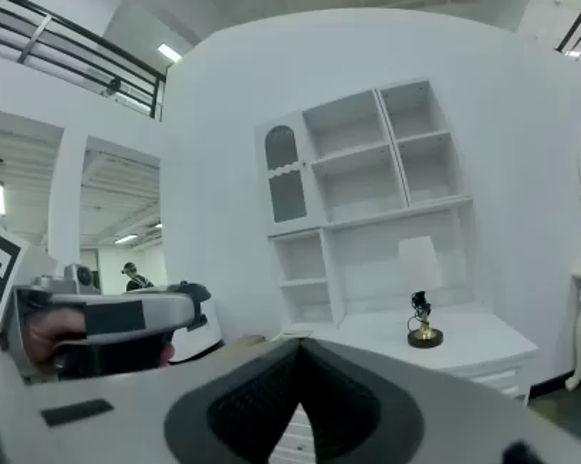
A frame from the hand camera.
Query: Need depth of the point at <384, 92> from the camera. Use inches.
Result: Roughly 37.1 inches from the viewpoint.
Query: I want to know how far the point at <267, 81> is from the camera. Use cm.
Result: Depth: 150.2 centimetres.
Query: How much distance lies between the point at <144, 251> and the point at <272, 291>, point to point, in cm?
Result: 523.3 centimetres
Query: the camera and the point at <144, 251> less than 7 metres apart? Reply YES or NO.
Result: YES
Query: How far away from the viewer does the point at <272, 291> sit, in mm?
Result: It's 1380 millimetres away.
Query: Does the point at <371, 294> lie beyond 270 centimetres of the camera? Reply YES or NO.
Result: NO
